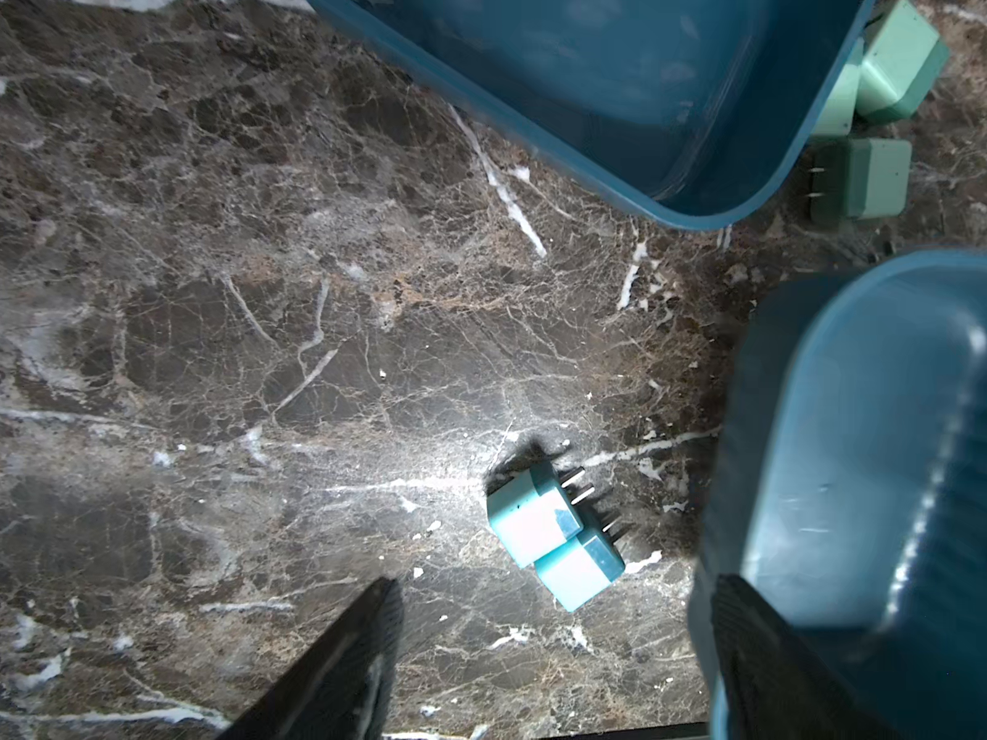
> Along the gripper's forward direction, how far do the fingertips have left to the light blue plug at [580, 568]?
107 mm
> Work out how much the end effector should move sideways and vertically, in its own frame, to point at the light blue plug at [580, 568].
Right 16 mm, down 127 mm
